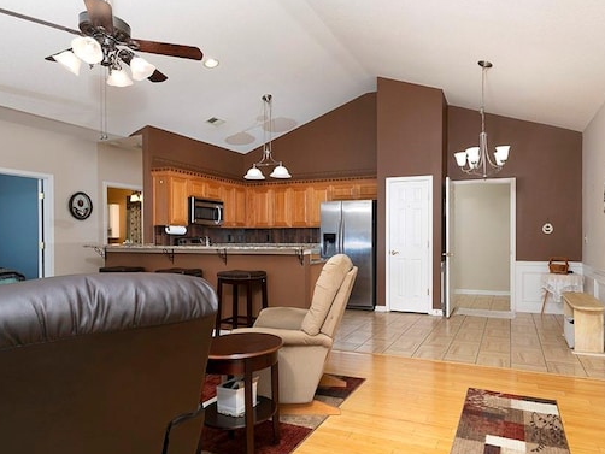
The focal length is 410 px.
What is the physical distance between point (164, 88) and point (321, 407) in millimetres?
4495

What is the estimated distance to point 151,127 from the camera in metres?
6.34

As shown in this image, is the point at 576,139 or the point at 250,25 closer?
the point at 250,25

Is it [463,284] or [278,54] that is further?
[463,284]

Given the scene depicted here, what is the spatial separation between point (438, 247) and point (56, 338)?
5.51 metres

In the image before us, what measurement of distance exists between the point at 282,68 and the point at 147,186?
8.85 feet

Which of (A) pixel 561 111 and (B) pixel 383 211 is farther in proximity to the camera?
(B) pixel 383 211

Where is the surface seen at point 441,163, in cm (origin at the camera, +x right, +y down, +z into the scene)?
(205, -93, 596)

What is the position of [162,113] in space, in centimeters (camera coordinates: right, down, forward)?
(-200, -162, 607)

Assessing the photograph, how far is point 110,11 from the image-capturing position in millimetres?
2681

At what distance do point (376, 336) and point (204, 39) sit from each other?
3.90 meters

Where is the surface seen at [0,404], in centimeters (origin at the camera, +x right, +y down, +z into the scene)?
(-73, 43, 103)

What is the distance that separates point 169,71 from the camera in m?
5.15

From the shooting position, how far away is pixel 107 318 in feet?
3.77

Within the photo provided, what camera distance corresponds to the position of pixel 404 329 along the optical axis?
16.5ft

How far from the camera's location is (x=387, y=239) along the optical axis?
630 centimetres

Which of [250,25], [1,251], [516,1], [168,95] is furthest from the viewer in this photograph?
[1,251]

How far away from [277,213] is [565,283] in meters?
4.92

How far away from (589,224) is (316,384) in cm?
468

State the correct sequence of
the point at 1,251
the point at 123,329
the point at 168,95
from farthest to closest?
1. the point at 1,251
2. the point at 168,95
3. the point at 123,329

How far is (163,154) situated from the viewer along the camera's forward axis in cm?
650

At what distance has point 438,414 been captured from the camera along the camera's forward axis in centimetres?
263

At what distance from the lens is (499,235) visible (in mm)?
8143
